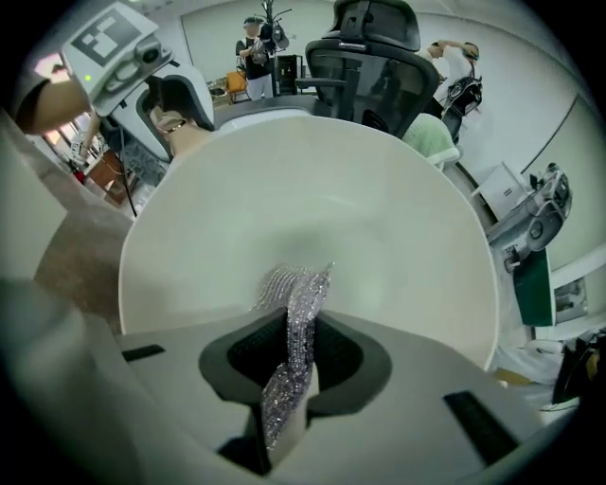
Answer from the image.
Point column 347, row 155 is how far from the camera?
15.7 cm
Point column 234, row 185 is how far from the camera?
15.3 cm
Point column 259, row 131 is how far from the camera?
13.8 cm
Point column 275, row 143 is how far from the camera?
15.2 cm
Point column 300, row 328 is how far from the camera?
8.9 cm
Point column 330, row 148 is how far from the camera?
15.8 cm
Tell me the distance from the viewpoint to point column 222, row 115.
40.8 cm
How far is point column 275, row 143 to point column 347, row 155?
8.9 cm
